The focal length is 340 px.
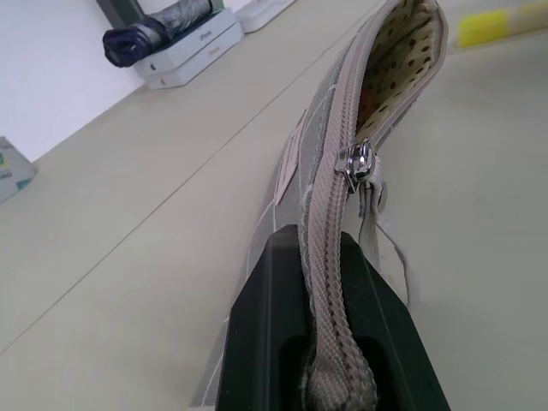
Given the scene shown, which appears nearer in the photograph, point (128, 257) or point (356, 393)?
point (356, 393)

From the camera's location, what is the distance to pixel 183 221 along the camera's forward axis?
25.3cm

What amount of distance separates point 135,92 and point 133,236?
0.435 metres

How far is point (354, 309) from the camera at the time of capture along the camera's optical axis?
0.201ft

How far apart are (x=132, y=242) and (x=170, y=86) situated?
366mm

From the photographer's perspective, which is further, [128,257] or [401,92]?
[128,257]

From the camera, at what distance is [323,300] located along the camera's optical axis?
0.061 metres

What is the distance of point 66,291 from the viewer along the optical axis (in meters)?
0.245

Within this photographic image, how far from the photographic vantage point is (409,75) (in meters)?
0.125

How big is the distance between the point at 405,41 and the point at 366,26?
0.074ft

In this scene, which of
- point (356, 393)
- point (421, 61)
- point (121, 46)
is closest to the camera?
point (356, 393)

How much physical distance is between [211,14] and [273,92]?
1.089 feet

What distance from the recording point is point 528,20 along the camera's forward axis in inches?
9.93

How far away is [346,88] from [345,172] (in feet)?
0.094

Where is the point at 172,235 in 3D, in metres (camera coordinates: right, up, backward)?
(-0.073, -0.019, -0.245)

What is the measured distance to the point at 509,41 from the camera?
251 mm

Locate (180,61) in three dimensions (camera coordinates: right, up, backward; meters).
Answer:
(-0.142, 0.226, -0.513)

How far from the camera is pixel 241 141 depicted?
0.311 m

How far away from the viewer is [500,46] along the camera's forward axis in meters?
0.249

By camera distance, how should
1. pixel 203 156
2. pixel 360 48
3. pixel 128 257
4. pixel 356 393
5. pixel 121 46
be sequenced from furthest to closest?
pixel 121 46, pixel 203 156, pixel 128 257, pixel 360 48, pixel 356 393

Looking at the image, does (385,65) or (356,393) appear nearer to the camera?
(356,393)

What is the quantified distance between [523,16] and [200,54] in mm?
432

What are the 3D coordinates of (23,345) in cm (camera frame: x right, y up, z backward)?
(-16.3, -8.9, -21.9)
